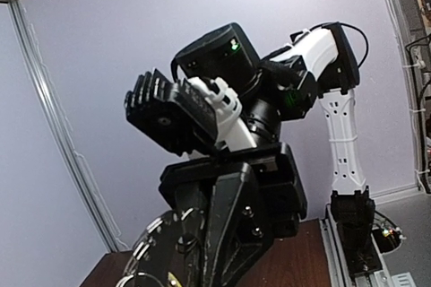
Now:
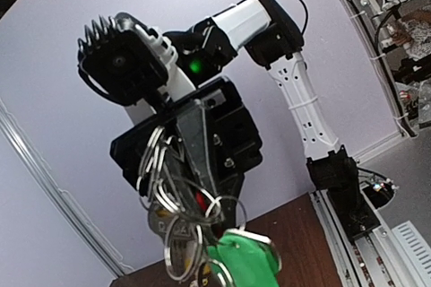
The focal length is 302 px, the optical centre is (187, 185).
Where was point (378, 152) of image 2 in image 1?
[393, 199]
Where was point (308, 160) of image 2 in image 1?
[334, 192]
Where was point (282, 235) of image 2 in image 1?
[287, 253]
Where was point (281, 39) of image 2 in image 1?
[341, 74]
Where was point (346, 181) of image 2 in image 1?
[362, 221]
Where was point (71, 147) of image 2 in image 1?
[98, 114]
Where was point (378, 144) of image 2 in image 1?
[394, 191]
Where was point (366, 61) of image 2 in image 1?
[406, 111]
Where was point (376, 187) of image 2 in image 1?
[385, 233]
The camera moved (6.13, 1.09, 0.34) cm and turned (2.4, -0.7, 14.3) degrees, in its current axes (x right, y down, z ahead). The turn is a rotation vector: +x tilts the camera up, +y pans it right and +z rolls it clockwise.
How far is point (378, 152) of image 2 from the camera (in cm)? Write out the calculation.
Same point in image 1: (393, 199)
Lens distortion: too large to triangulate
Depth by eye: about 67.2 cm
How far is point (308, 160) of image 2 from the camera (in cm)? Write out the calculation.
Same point in image 1: (334, 192)
Lens distortion: too large to triangulate
Depth by eye: about 52.1 cm
